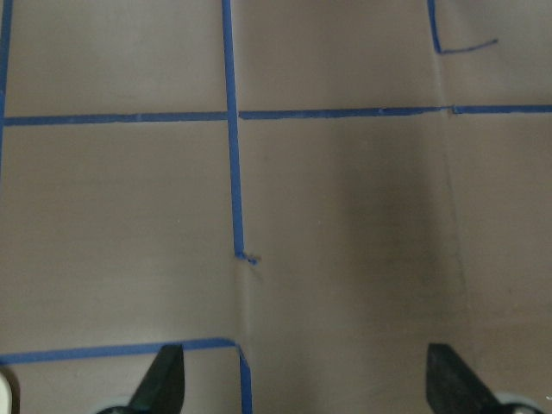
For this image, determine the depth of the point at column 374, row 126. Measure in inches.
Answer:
Around 17.7 inches.
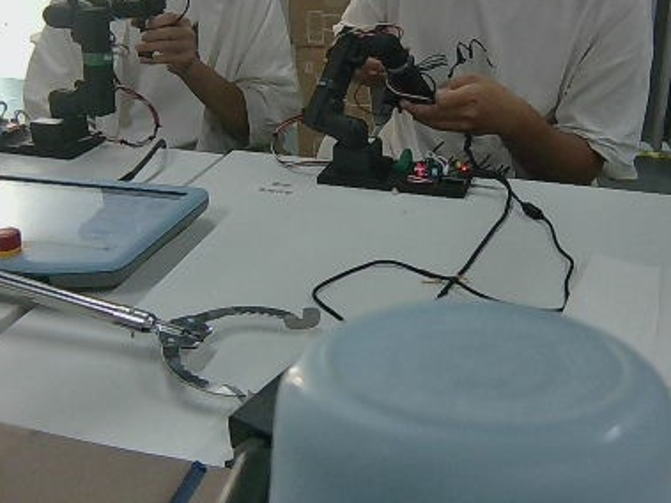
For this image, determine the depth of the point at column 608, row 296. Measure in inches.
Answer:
Around 31.9 inches.
